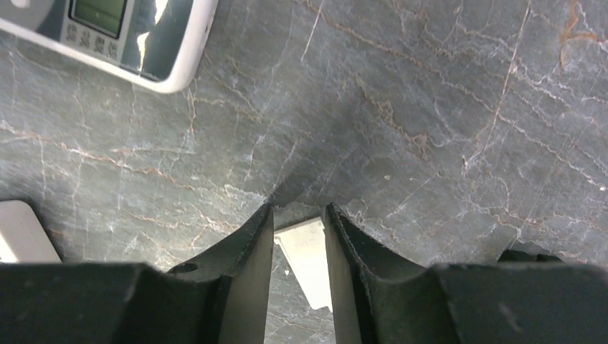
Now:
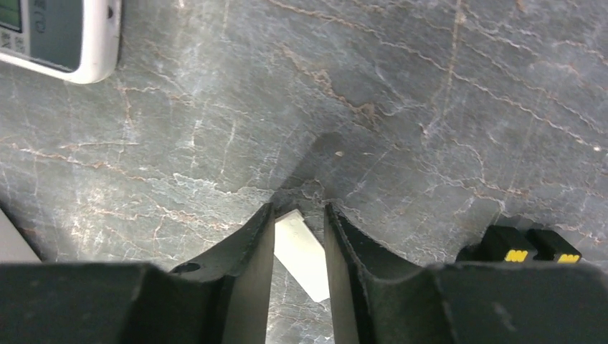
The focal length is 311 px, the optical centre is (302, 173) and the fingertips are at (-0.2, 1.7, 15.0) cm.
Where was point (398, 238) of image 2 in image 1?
[425, 257]
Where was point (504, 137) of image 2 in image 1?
[530, 173]
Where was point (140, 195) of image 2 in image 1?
[186, 203]
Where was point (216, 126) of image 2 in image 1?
[277, 143]
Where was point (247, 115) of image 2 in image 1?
[309, 135]
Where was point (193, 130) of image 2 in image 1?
[254, 144]
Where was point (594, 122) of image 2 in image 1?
[604, 166]
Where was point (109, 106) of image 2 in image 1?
[173, 114]
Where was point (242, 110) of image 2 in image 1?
[306, 130]
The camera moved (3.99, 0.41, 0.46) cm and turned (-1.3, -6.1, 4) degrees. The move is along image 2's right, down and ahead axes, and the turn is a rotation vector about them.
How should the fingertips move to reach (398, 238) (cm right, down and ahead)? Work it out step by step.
In image 1: (425, 257)
Lens distortion: small
Without the rotation = (425, 257) rotated by (1.3, 6.1, -4) degrees = (470, 243)
Disparity in x = 470 − 398 = 72 px
Pixels from centre = 470 − 302 = 168 px
Depth = (focal length × move right − pixels from centre × move ahead) ÷ disparity = (311 × 3.99 − 168 × 0.46) ÷ 72 = (1240.89 − 77.28) ÷ 72 = 1163.61 ÷ 72 = 16.2 cm
Right of the camera = (x − centre x) × depth ÷ focal length = (398 − 302) × 16.2 ÷ 311 = 5.0 cm
Down from the camera = (y − centre y) × depth ÷ focal length = (238 − 173) × 16.2 ÷ 311 = 3.4 cm
From the fingertips = (right, down, depth) − fingertips = (5.0, 3.4, 16.2) − (-0.2, 1.7, 15.0) = (5.2, 1.7, 1.2) cm
Between the fingers? no
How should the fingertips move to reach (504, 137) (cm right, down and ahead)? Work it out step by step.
In image 1: (530, 173)
Lens distortion: small
Without the rotation = (530, 173) rotated by (1.3, 6.1, -4) degrees = (585, 147)
Disparity in x = 585 − 504 = 81 px
Pixels from centre = 585 − 302 = 283 px
Depth = (focal length × move right − pixels from centre × move ahead) ÷ disparity = (311 × 3.99 − 283 × 0.46) ÷ 81 = (1240.89 − 130.18) ÷ 81 = 1110.71 ÷ 81 = 13.7 cm
Right of the camera = (x − centre x) × depth ÷ focal length = (504 − 302) × 13.7 ÷ 311 = 8.9 cm
Down from the camera = (y − centre y) × depth ÷ focal length = (137 − 173) × 13.7 ÷ 311 = -1.6 cm
From the fingertips = (right, down, depth) − fingertips = (8.9, -1.6, 13.7) − (-0.2, 1.7, 15.0) = (9.1, -3.3, -1.3) cm
Between the fingers? no
